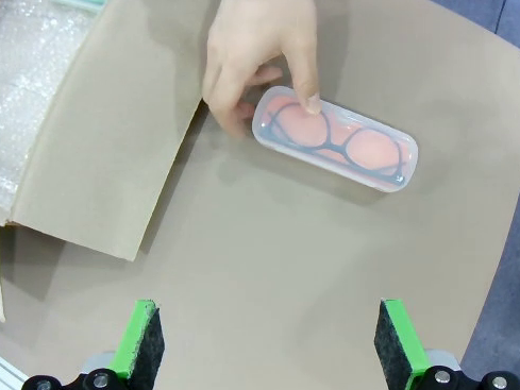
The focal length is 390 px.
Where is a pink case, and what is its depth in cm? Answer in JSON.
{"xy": [336, 148], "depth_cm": 36.0}
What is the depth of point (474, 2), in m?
1.34
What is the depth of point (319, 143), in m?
0.36
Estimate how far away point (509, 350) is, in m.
1.28
